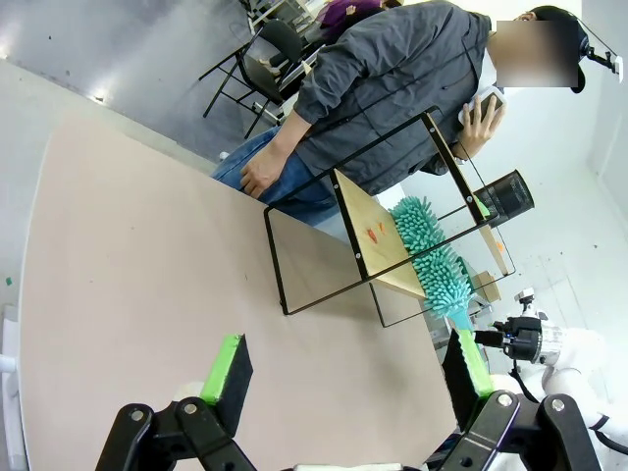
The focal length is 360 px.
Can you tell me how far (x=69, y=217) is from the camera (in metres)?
0.320

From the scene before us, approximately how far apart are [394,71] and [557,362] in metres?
0.680

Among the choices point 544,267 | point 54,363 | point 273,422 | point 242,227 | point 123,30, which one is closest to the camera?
point 54,363

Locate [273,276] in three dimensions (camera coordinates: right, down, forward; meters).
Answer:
(-0.069, 0.060, 0.593)

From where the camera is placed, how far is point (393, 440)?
0.664m

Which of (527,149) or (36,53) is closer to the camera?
(36,53)

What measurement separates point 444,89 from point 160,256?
616mm

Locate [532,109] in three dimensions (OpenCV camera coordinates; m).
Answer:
(1.557, -0.939, 2.083)

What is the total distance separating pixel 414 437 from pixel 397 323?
333 mm

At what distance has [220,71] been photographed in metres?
2.301

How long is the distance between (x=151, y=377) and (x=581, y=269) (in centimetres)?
342.5

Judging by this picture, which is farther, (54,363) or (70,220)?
(70,220)

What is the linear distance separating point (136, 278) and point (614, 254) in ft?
11.697

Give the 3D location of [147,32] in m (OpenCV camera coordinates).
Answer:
(-1.032, -1.288, 1.764)

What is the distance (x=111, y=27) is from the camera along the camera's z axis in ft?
4.913

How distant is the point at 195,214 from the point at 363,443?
0.490 m

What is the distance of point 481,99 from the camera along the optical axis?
2.185 ft

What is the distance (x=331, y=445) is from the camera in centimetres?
49.9

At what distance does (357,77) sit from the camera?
64.2 centimetres

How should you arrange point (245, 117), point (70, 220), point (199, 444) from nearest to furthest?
point (199, 444) < point (70, 220) < point (245, 117)

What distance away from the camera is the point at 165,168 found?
48.5 centimetres

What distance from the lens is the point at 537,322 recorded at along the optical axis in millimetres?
622

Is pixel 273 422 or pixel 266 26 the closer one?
pixel 273 422
